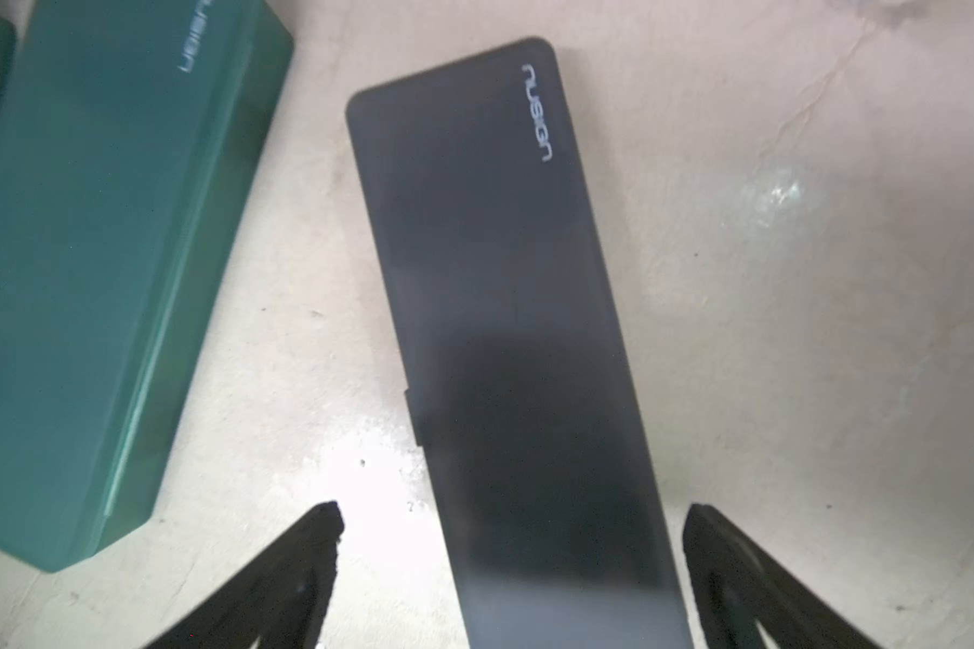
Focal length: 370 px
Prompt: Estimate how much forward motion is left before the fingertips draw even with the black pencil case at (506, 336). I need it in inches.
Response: 1.6

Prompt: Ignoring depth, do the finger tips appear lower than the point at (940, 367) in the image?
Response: yes

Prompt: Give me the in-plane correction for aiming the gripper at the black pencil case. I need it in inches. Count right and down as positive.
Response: -0.1, -1.3

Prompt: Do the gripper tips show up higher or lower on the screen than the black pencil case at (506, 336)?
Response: lower

